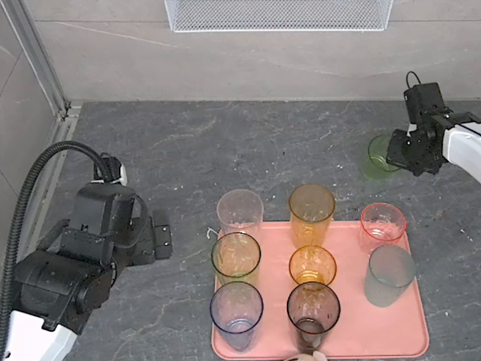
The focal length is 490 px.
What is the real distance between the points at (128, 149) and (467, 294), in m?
0.788
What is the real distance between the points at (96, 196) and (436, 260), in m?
0.696
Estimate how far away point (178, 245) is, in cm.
98.4
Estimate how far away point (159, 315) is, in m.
0.888
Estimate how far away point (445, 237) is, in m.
0.994
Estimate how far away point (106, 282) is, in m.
0.513
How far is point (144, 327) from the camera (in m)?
0.875
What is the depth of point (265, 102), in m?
1.238
